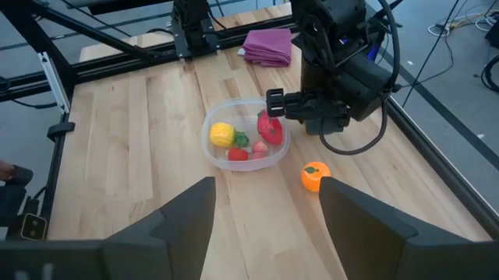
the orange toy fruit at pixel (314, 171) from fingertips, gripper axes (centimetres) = 10.6 to the right, 14.9 down and 30.0 forward
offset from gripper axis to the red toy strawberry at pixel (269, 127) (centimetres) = 3.2 to the right and 9.5 down
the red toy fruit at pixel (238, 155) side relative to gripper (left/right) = left
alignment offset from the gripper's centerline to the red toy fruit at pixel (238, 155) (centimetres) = 3.0 to the left and 14.5 down
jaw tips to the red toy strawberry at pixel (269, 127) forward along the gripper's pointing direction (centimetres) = 38.7
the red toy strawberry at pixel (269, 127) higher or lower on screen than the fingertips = higher
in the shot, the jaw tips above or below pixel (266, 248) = above
